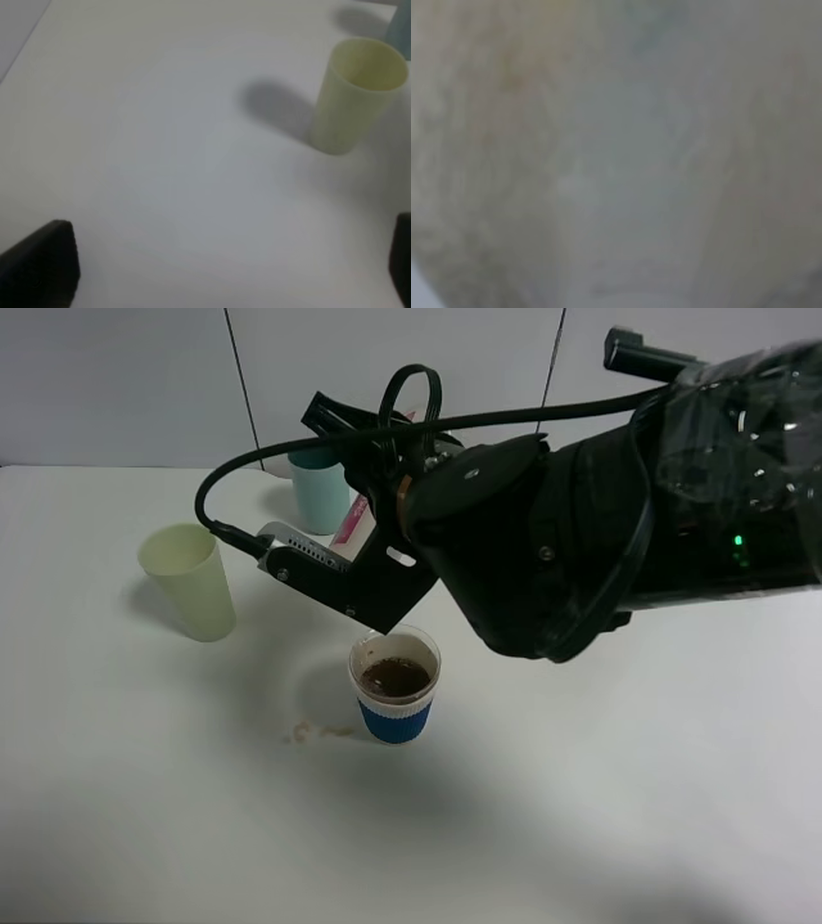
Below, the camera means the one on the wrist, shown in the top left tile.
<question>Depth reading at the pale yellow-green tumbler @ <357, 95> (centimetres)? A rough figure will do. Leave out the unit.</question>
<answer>31</answer>
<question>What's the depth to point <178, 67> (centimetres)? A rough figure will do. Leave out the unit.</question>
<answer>46</answer>
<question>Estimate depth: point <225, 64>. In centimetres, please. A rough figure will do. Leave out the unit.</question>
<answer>47</answer>
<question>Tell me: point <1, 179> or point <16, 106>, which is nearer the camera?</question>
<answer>point <1, 179></answer>
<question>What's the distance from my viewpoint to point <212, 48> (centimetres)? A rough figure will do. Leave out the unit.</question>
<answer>48</answer>
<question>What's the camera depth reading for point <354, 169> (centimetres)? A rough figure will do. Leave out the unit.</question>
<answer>38</answer>
